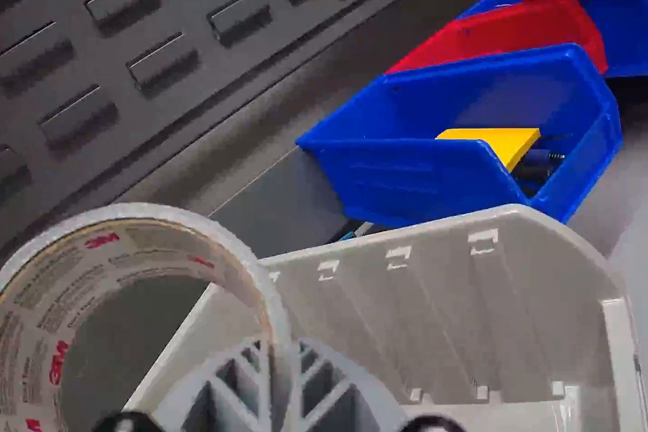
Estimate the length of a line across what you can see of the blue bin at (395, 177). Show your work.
Real span: about 19.4 cm
Opposite edges: (323, 169), (619, 124)
Span in the image = sqrt((619 - 323)^2 + (169 - 124)^2) = 299 px
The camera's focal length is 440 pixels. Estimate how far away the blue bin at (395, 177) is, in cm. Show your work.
Depth = focal length * real span / span in the image = 440 * 19.4 / 299 = 28.5 cm
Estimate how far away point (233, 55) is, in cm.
34.3
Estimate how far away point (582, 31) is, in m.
0.310
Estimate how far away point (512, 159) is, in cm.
26.9
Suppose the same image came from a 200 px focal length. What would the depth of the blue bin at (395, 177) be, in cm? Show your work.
Depth = focal length * real span / span in the image = 200 * 19.4 / 299 = 13.0 cm
